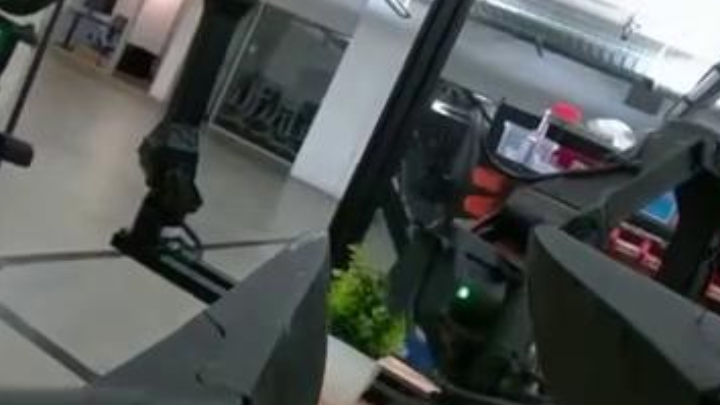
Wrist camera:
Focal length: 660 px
Prompt: ok so pixel column 72, row 33 and pixel column 590, row 346, which one is further away from the camera in this shot
a) pixel column 590, row 346
b) pixel column 72, row 33
Response: b

Prompt: whether pixel column 639, row 383 is farther from the viewer than pixel column 269, row 127
a) No
b) Yes
Response: a

Prompt: Please determine whether pixel column 716, row 290 is closer to the camera than pixel column 151, row 11.
a) Yes
b) No
Response: a

Prompt: Give the depth of pixel column 33, row 324 relative to the camera.
a) 3.91 m
b) 2.25 m
Response: b

